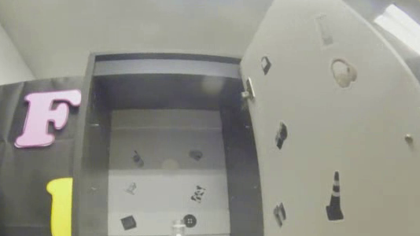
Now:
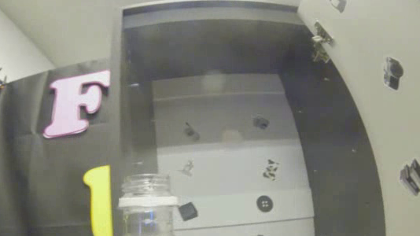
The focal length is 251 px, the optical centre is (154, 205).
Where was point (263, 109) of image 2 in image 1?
[199, 143]
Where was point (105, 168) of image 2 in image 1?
[67, 180]
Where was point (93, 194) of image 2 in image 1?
[55, 201]
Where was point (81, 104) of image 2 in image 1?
[50, 119]
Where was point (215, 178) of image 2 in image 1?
[152, 197]
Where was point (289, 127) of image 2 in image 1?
[219, 159]
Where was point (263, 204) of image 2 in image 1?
[189, 221]
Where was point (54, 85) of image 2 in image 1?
[28, 98]
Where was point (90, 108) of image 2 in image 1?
[58, 125]
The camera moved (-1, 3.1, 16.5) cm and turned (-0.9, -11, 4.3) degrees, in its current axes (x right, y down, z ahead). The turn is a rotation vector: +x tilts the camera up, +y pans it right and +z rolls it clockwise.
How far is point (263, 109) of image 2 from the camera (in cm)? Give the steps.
In image 1: (199, 143)
Lens distortion: too large to triangulate
Depth ≈ 58.9 cm
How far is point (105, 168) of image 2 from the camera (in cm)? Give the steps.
In image 1: (67, 180)
Lens distortion: too large to triangulate
Depth ≈ 78.4 cm
